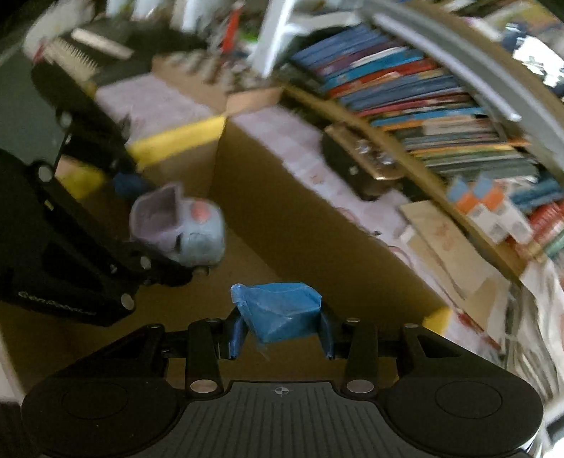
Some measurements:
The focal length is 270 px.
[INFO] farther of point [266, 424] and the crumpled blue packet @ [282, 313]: crumpled blue packet @ [282, 313]
